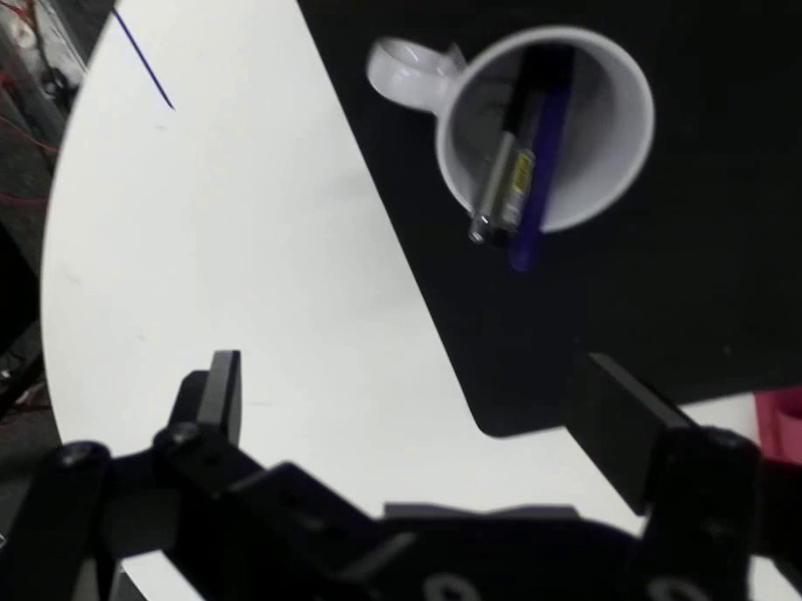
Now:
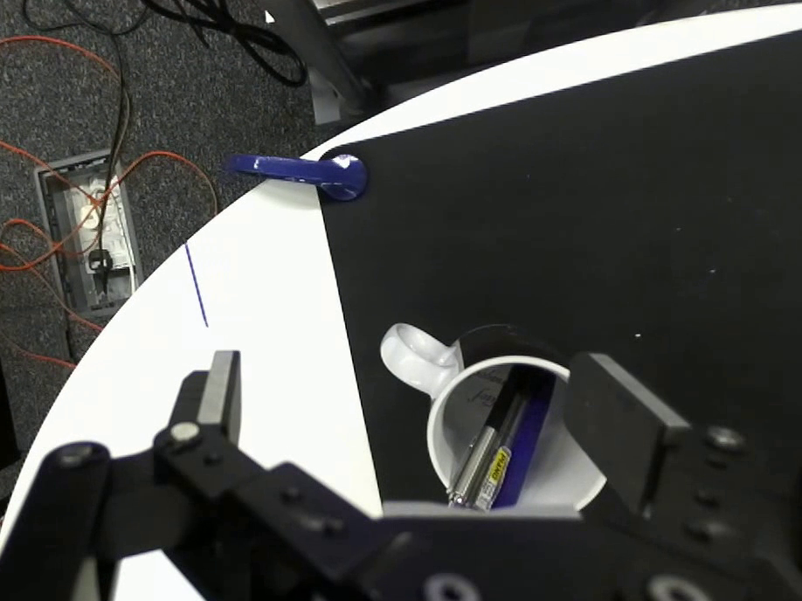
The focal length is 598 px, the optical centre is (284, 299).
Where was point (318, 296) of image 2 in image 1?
[283, 30]
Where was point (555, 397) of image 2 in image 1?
[577, 72]
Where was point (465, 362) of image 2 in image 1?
[467, 61]
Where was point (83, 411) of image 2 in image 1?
[73, 232]
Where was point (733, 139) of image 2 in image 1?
out of view
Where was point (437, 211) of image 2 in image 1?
out of view
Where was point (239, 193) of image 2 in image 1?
out of view
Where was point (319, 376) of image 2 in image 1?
[306, 126]
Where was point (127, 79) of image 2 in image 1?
out of view
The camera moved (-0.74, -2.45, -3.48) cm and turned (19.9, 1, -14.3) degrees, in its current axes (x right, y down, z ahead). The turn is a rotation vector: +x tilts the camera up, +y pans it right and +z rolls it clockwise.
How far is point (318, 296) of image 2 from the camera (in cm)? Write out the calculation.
In image 1: (283, 30)
Lens distortion: small
Corrected for the turn = (283, 30) rotated by (-19.9, -1, 14.3) degrees = (309, 258)
Parallax in y = 258 - 296 = -38 px
Pixels from centre = 258 - 299 = -41 px
Depth = (focal length × move down - pixels from centre × move ahead) / parallax = (598 × (-2.45) - (-41) × (-3.48)) / (-38) = (-1465.1 - 142.68) / (-38) = -1607.78 / (-38) = 42.3 cm
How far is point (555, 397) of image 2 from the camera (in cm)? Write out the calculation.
In image 1: (577, 72)
Lens distortion: small
Corrected for the turn = (577, 72) rotated by (-19.9, -1, 14.3) degrees = (570, 361)
Parallax in y = 361 - 397 = -36 px
Pixels from centre = 361 - 299 = 62 px
Depth = (focal length × move down - pixels from centre × move ahead) / parallax = (598 × (-2.45) - 62 × (-3.48)) / (-36) = (-1465.1 - (-215.76)) / (-36) = -1249.34 / (-36) = 34.7 cm
